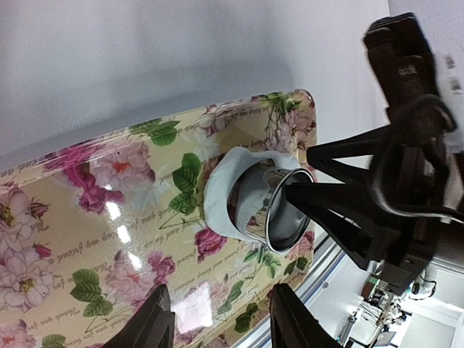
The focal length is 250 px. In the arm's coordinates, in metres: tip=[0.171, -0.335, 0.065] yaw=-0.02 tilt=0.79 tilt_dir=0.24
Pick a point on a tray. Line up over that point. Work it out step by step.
Tray: pixel (102, 221)
Going straight down, the gripper lands at: (156, 241)
Error right in the image ≈ -0.028 m
Error up in the image ≈ 0.021 m
Image right, in the arm's axes = (cos(yaw), sin(yaw)) = (cos(-0.02), sin(-0.02)) = (1.000, -0.020)
Image up, in the arm's axes = (-sin(yaw), cos(yaw)) = (0.020, 1.000)
Move = error right × image right + error up × image up = -0.028 × (1.000, -0.020) + 0.021 × (0.020, 1.000) = (-0.028, 0.022) m
Target = tip + move = (0.171, -0.335) + (-0.028, 0.022) = (0.143, -0.313) m
Distance to move = √((-0.028)² + 0.022²) = 0.036 m
Lined up before the move (within 0.02 m)? 0.036 ≥ 0.02, so no
